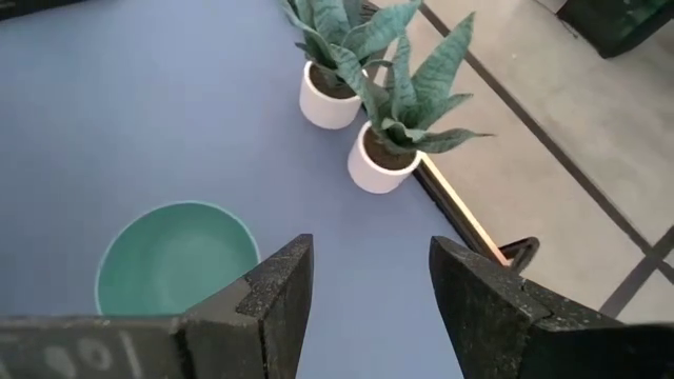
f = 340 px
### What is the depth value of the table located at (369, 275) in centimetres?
I'd estimate 48.2 cm.

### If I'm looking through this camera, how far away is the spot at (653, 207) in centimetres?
Close to 190.1 cm.

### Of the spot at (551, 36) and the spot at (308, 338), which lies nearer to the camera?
Going with the spot at (308, 338).

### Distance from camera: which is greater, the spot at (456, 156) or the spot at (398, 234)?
The spot at (456, 156) is further.

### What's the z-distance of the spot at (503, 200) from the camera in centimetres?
Around 171.9 cm.

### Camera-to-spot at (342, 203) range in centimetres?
Around 51.8 cm.

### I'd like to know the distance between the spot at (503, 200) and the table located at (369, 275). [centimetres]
147.5 cm or so.

